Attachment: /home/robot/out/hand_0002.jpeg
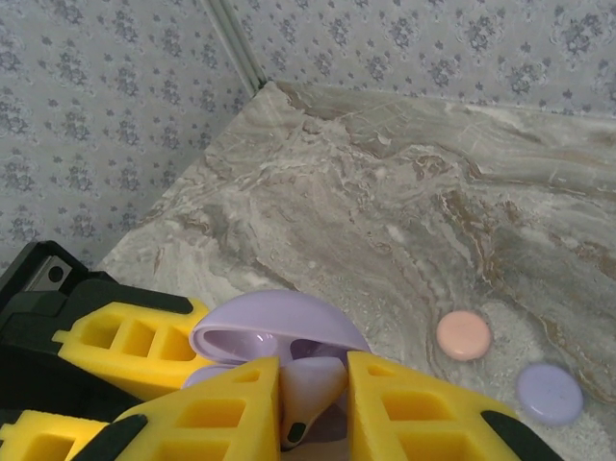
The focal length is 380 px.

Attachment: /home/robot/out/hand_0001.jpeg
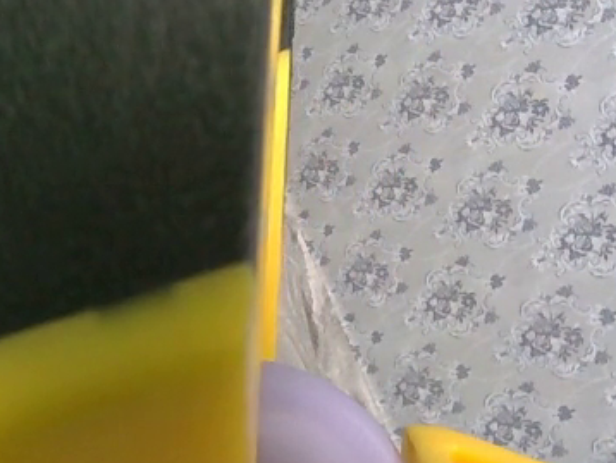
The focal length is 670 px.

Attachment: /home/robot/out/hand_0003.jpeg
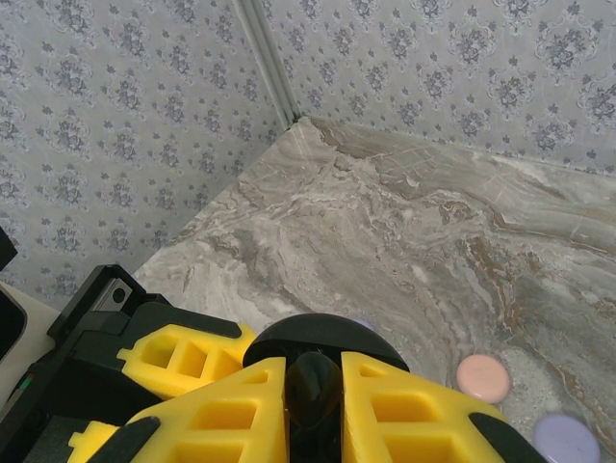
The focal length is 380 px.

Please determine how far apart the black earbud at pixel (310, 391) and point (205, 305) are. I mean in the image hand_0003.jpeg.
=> 0.529 m
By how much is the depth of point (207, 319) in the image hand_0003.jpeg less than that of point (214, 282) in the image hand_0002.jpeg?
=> 0.400 m
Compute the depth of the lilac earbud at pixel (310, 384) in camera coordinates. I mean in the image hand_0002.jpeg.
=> 0.082 m
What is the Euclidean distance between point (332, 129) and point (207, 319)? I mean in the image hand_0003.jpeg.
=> 0.709 m
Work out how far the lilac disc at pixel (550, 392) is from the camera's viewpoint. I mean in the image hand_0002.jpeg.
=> 0.314 m
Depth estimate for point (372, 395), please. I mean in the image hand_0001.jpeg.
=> 0.659 m
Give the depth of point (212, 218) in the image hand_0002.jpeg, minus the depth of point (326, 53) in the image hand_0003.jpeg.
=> -0.102 m
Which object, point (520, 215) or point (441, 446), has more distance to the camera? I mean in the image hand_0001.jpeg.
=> Point (520, 215)
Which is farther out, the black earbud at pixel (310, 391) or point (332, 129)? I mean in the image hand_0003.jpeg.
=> Point (332, 129)
